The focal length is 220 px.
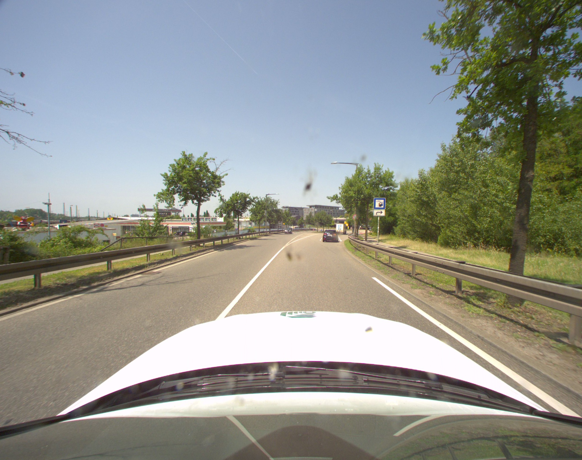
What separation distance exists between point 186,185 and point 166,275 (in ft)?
25.2

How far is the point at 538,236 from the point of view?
436 inches

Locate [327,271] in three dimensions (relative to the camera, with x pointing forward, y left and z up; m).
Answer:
(7.89, -1.17, -1.53)

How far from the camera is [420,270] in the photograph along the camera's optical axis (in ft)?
24.5

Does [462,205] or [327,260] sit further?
[462,205]

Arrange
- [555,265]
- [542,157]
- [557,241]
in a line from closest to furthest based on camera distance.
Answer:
[555,265]
[557,241]
[542,157]

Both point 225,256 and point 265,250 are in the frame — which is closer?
point 225,256

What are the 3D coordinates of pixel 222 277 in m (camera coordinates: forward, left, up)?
(6.84, 2.28, -1.52)

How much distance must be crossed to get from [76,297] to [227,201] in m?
24.6

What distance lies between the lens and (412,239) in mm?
21121

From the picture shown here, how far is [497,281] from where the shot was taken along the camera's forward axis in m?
3.38

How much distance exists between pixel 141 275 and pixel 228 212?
19.4m

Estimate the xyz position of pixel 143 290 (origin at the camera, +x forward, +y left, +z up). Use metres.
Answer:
(5.48, 3.82, -1.54)

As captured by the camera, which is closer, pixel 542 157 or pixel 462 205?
pixel 462 205

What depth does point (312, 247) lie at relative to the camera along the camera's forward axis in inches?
742

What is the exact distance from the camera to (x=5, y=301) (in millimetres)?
4158

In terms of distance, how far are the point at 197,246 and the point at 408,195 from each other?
1819cm

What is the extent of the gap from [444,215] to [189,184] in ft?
52.8

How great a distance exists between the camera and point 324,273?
24.4ft

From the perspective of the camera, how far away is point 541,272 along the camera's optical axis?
634cm

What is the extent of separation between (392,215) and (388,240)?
17023 mm

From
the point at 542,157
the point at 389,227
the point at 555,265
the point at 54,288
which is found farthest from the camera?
the point at 389,227

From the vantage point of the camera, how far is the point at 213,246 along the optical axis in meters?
16.4
